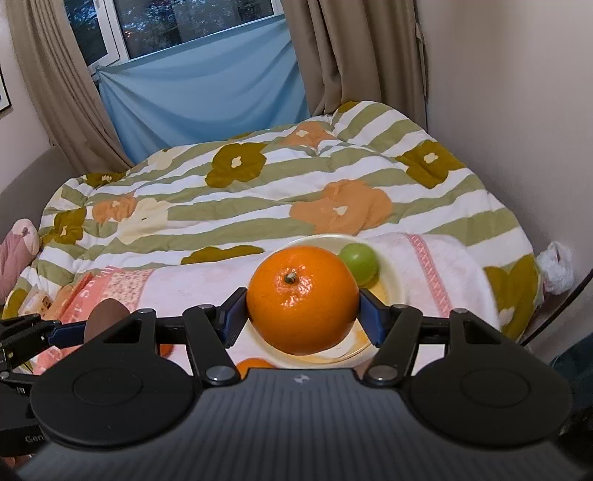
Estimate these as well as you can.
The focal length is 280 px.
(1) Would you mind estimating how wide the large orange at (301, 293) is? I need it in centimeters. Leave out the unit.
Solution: 5.0
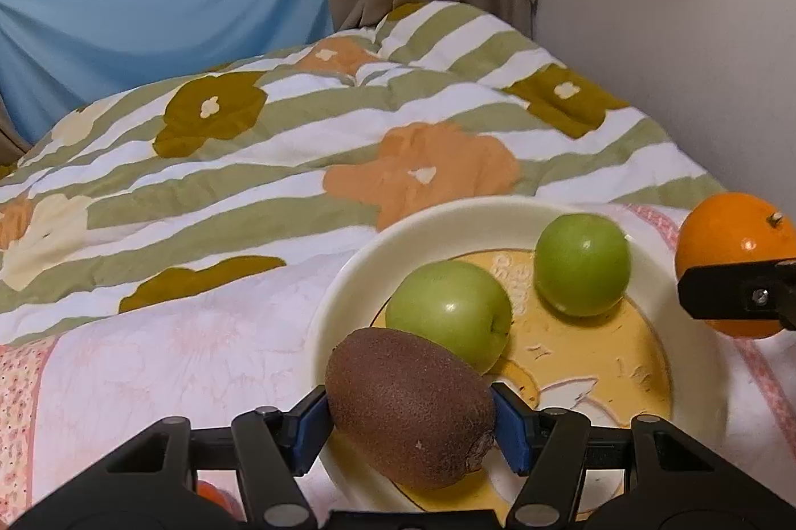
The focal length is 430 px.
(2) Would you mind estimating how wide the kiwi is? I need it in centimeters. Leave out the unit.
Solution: 6.0
